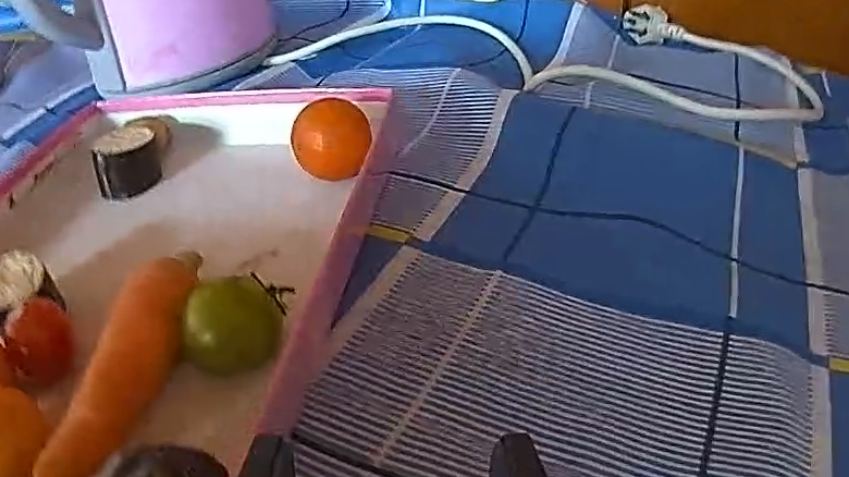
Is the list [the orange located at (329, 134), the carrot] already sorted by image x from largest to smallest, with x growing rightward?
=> yes
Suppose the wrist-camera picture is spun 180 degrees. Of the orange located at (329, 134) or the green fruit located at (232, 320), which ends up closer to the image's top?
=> the green fruit
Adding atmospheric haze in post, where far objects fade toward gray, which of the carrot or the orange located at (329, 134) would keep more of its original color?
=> the carrot
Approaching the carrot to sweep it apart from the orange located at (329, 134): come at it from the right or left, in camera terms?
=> right
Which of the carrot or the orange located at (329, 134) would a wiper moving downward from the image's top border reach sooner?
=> the orange
